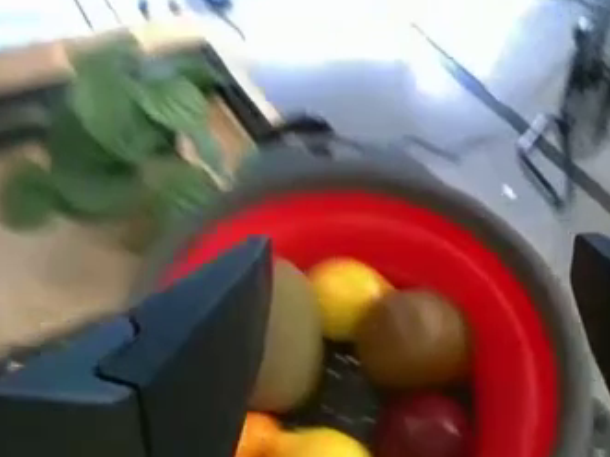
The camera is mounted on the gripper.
Q1. An arm moving in from the image's left side grabs the first object it reaches horizontally. Which is it, the small orange fruit @ (260,428) or the brown oval fruit @ (411,330)?
A1. the small orange fruit

Q2. Swiping on a touchscreen showing this image from the brown oval fruit @ (411,330) straight over to the small orange fruit @ (260,428), would the swipe go left or right?
A2. left

